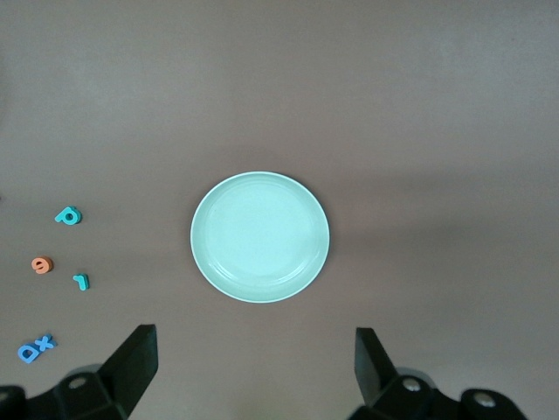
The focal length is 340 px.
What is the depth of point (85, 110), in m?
0.460
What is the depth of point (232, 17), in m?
0.432
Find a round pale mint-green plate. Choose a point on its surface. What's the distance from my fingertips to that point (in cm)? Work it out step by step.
Where the fingertips would meet: at (259, 334), depth: about 16.4 cm
Round pale mint-green plate: at (260, 234), depth: about 50.2 cm
Ahead = object depth - fingertip depth = 50.2 - 16.4 = 33.8 cm
Right of the fingertips: about -2.0 cm
Down from the fingertips: about -2.6 cm
Distance = sqrt(ahead^2 + right^2 + down^2) = sqrt(33.8^2 + (-2.0)^2 + (-2.6)^2) = 34.0 cm
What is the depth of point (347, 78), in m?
0.451
